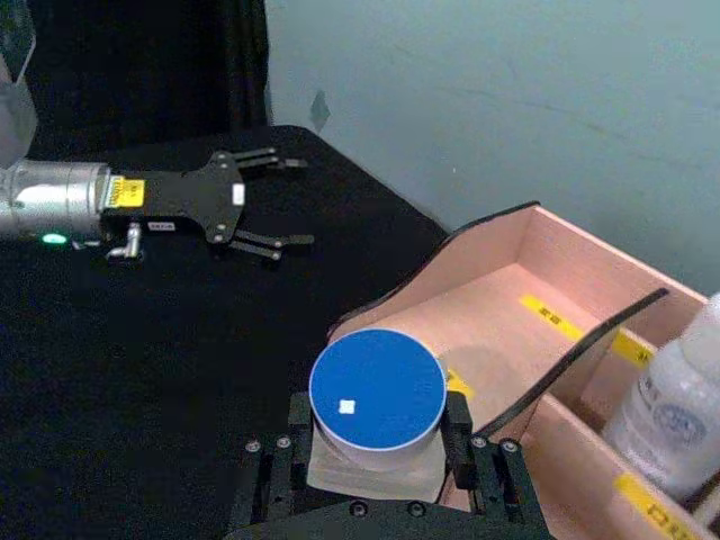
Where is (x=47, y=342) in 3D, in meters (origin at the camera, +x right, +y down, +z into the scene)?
(-0.273, 0.064, 0.387)

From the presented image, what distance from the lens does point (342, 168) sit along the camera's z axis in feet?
2.291

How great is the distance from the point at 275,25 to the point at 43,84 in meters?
0.406

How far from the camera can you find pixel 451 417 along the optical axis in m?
0.145

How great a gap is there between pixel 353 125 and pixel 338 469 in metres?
0.619

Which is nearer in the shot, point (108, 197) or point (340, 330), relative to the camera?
point (340, 330)

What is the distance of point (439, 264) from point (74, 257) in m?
0.408

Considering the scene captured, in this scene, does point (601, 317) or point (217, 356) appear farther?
point (217, 356)

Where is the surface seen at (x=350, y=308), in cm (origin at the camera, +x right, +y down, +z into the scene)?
(-0.7, 3.8, 44.1)

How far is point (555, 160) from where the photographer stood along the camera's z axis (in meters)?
0.410

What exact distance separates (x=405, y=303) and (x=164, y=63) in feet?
2.418

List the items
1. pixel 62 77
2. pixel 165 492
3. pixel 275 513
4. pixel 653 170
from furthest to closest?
1. pixel 62 77
2. pixel 653 170
3. pixel 165 492
4. pixel 275 513

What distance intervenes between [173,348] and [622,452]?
34.0 cm

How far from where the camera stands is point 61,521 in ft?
0.898

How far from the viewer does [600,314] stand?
1.046 feet

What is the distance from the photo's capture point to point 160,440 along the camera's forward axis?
0.319m

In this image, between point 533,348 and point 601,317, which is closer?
point 533,348

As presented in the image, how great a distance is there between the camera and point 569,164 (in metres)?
0.399

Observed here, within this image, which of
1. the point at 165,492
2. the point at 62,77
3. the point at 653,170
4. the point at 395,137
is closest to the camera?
the point at 165,492

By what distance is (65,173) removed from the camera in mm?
304

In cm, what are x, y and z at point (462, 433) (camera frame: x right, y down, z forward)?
(3.4, 5.3, 14.4)

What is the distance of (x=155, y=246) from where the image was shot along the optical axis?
50.6cm

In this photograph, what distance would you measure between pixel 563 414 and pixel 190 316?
329 millimetres
